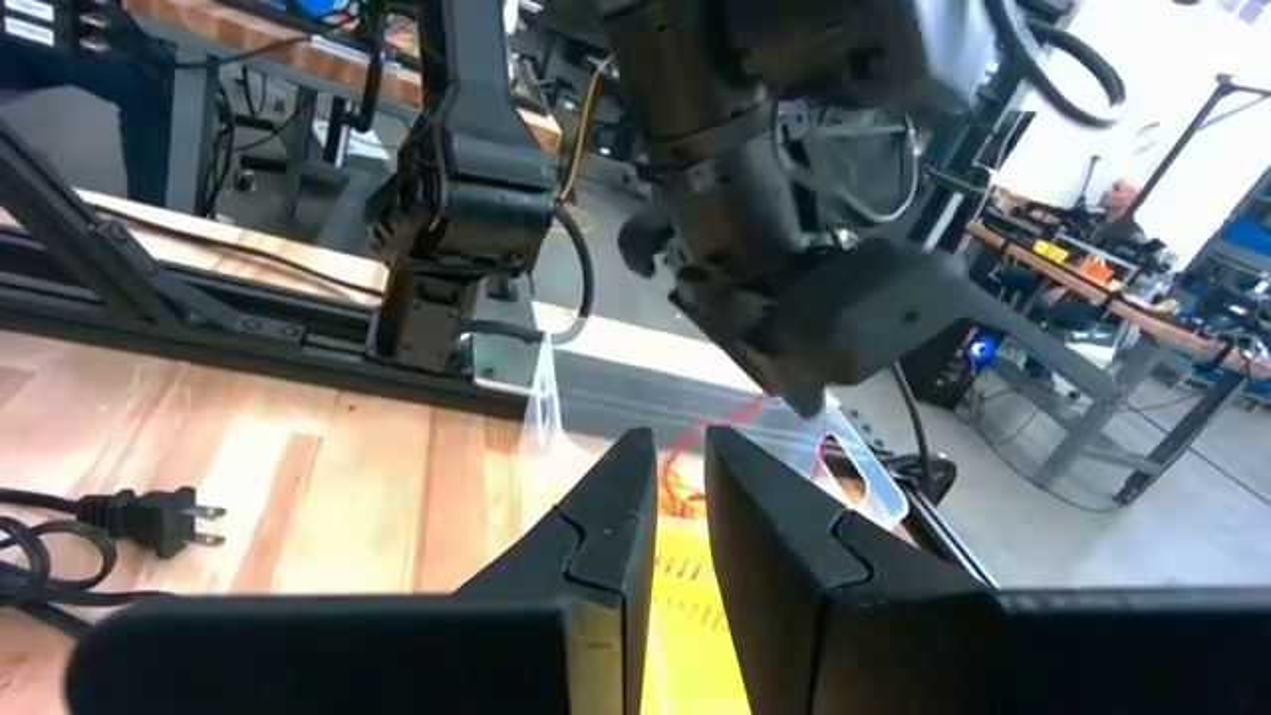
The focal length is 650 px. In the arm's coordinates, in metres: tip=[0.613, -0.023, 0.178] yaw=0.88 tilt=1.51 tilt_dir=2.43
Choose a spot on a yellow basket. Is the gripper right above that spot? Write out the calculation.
Yellow basket: pixel (690, 658)
Where the gripper would land: below the picture
Gap right in the picture ≈ 0.076 m
Gap up in the picture ≈ 0.124 m
Picture right, in the arm's axes = (cos(yaw), sin(yaw)) = (cos(0.88), sin(0.88)) = (0.637, 0.771)
Picture up, in the arm's axes = (-sin(yaw), cos(yaw)) = (-0.771, 0.637)
Move = gap right · picture right + gap up · picture up = 0.076 · (0.637, 0.771) + 0.124 · (-0.771, 0.637) = (-0.047, 0.138) m
Goal = tip + move = (0.613, -0.023) + (-0.047, 0.138) = (0.566, 0.115) m
Distance to move = √((-0.047)² + 0.138²) = 0.146 m
Lined up (within 0.02 m)? 0.146 ≥ 0.02, so no
